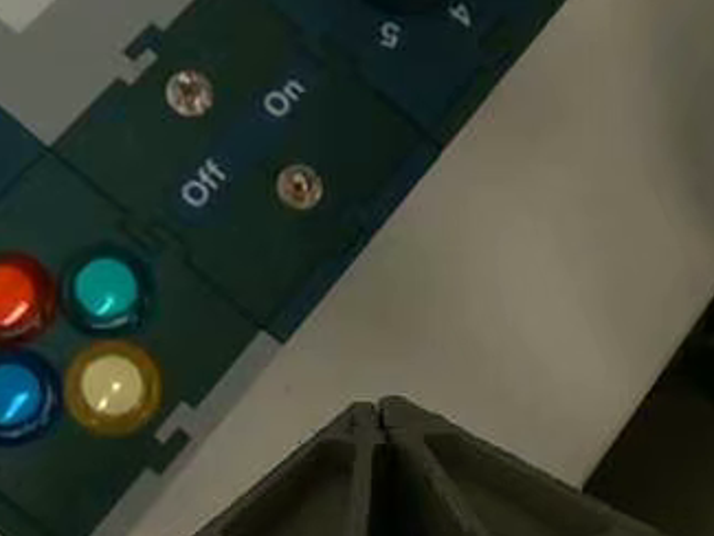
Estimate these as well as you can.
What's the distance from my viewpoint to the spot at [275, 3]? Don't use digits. Three hundred sixty-six millimetres.
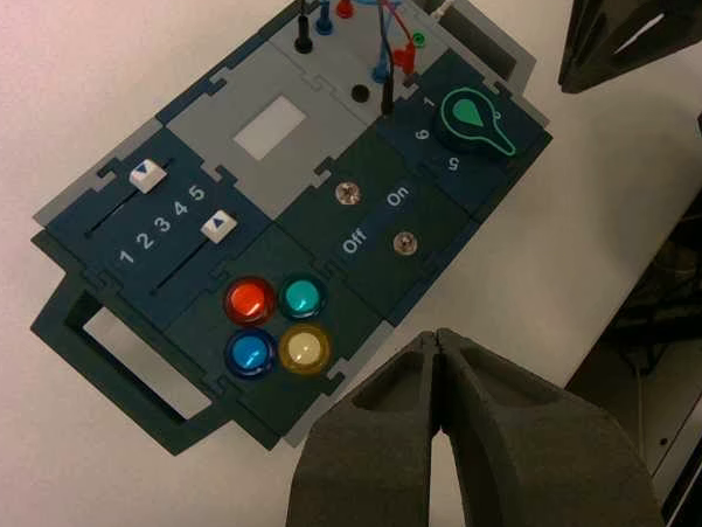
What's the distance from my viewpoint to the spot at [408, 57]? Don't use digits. Three hundred sixty-three millimetres.
